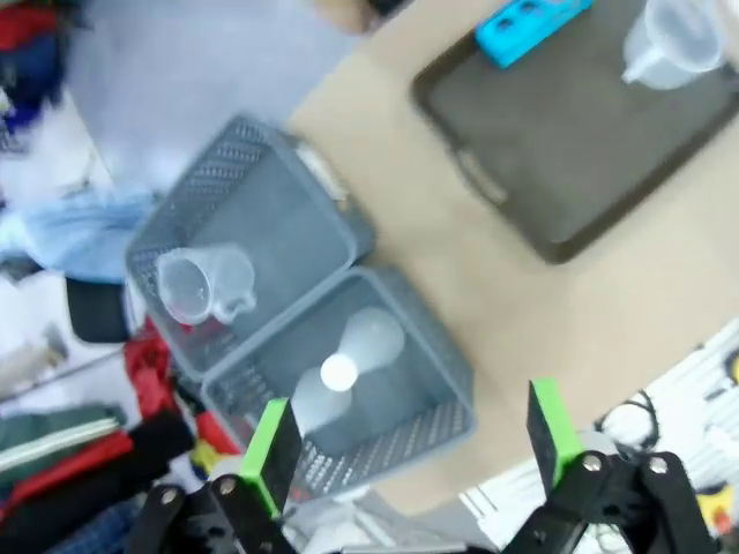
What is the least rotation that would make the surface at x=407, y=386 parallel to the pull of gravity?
89°
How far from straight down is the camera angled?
21°
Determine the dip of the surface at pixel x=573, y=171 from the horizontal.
0°
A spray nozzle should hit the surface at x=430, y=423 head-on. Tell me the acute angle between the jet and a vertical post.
89°
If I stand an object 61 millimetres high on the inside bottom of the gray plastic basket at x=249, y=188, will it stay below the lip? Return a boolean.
true
